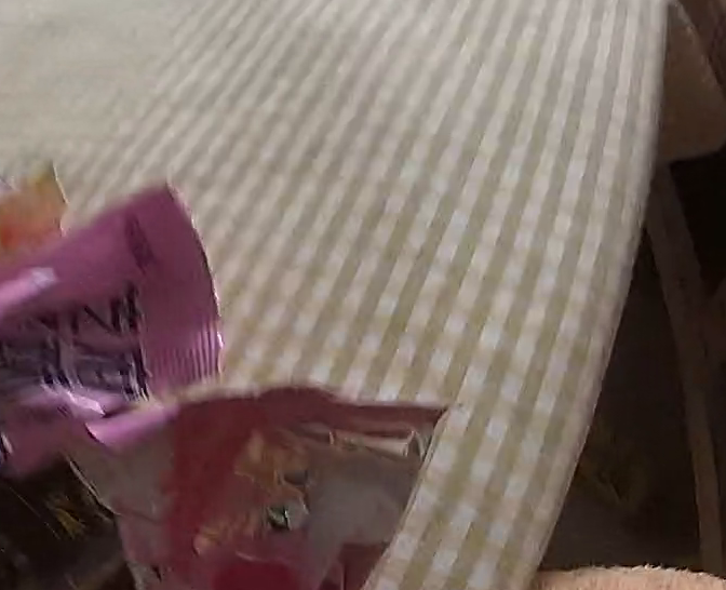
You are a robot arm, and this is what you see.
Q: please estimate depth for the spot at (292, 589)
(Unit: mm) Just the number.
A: 122
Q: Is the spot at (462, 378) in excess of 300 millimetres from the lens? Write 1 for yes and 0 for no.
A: 0
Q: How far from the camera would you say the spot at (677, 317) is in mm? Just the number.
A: 460
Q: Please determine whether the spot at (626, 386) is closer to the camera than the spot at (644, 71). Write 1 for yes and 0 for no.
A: 0
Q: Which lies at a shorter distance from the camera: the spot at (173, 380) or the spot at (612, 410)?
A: spot at (173, 380)
